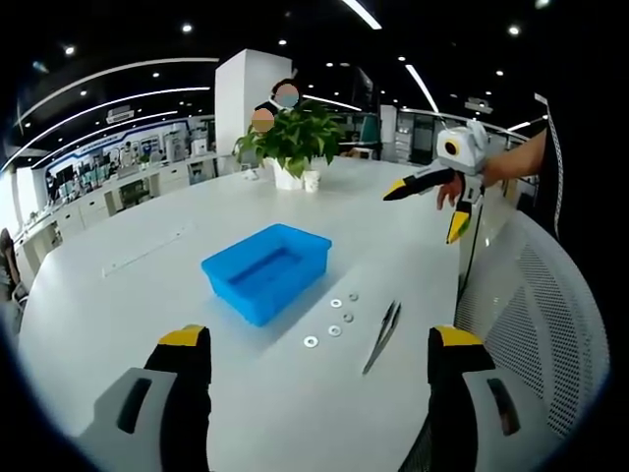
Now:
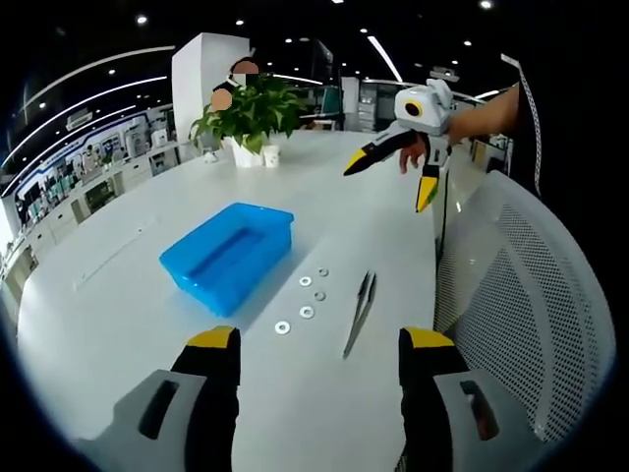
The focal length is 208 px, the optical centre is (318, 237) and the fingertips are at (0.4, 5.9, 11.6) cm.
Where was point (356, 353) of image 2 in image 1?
[376, 371]
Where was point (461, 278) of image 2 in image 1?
[479, 313]
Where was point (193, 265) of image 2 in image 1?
[232, 274]
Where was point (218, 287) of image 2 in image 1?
[257, 299]
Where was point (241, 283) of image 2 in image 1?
[278, 298]
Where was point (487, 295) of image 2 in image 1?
[501, 330]
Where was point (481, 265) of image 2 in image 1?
[498, 303]
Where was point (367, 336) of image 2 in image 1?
[387, 357]
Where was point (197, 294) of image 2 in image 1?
[234, 302]
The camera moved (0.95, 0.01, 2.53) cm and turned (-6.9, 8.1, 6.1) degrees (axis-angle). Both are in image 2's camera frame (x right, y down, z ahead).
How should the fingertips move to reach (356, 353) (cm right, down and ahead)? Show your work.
Same point in image 1: (376, 371)
Lens distortion: too large to triangulate
Depth by eye ≈ 17.6 cm
Right of the camera ≈ 3.7 cm
Down from the camera ≈ 11.2 cm
From the fingertips = (right, down, depth) − fingertips = (3.7, 11.2, 17.6) − (0.4, 5.9, 11.6) = (3.3, 5.3, 6.0) cm
If I closed now, would that point be between the fingertips? no
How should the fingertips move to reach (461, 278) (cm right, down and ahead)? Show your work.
Same point in image 1: (479, 313)
Lens distortion: too large to triangulate
Depth by eye ≈ 23.9 cm
Right of the camera ≈ 20.2 cm
Down from the camera ≈ 5.9 cm
From the fingertips = (right, down, depth) − fingertips = (20.2, 5.9, 23.9) − (0.4, 5.9, 11.6) = (19.8, 0.0, 12.3) cm
If I closed now, would that point be between the fingertips? no
